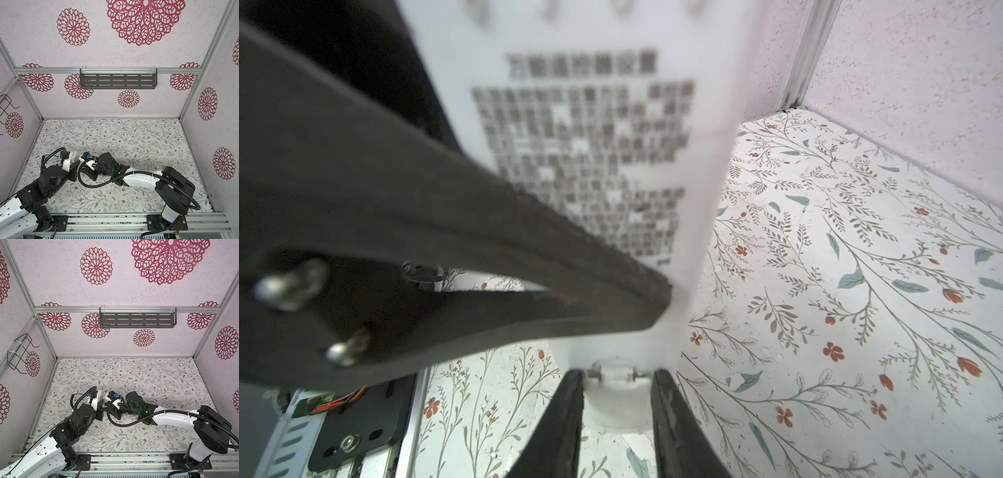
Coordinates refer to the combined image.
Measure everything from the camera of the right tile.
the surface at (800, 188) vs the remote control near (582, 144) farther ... The surface at (800, 188)
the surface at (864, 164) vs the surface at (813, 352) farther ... The surface at (864, 164)
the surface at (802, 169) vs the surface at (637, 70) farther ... The surface at (802, 169)
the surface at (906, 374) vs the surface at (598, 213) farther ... The surface at (906, 374)
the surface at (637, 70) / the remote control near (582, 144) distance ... 1.3 centimeters
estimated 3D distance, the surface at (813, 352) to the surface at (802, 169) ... 28.9 centimeters
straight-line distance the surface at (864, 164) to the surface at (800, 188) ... 12.7 centimeters
